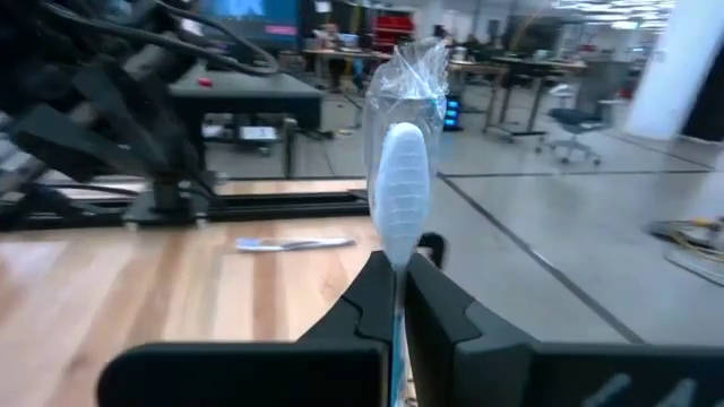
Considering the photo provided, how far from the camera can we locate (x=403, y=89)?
0.312 ft

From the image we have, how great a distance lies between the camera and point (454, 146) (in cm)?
431.0

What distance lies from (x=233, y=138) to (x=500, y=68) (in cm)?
327.9

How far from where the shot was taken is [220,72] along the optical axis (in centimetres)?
126.6

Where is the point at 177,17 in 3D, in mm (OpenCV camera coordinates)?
(-133, -134, 260)

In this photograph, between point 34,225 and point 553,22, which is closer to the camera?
point 34,225

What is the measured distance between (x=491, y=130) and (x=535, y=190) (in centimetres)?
202.0

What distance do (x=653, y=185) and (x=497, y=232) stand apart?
2.311 metres

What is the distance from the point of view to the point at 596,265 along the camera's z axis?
7.354 feet

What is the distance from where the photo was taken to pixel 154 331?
40.9 centimetres

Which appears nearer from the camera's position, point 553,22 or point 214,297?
point 214,297

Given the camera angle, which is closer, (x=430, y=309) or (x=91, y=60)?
(x=430, y=309)

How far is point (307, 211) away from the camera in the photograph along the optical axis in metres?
0.677

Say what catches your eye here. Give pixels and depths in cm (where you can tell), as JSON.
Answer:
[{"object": "wrapped toothbrush", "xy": [398, 170], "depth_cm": 9.0}, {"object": "blue handle", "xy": [395, 328]}]

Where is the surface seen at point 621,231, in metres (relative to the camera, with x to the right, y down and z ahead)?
(1.915, 0.199, 2.691)

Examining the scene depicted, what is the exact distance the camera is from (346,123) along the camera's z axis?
4554 mm

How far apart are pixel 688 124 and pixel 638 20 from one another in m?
1.621

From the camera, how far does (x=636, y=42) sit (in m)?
5.109
